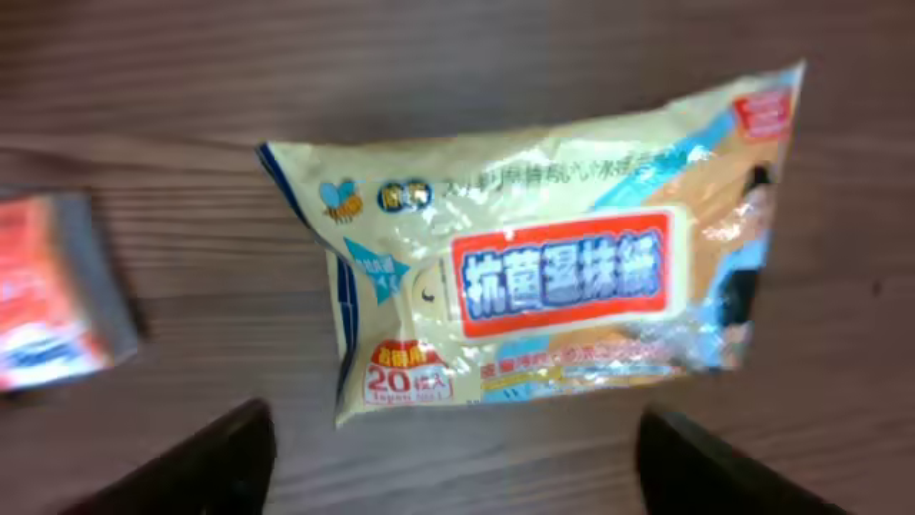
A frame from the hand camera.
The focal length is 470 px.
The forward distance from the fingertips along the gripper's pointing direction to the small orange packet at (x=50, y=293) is 8.6 cm.
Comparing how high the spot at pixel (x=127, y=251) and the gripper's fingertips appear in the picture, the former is higher.
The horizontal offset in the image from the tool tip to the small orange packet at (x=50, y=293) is 16.0 cm to the left.
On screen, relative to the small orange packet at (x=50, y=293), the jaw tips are lower.
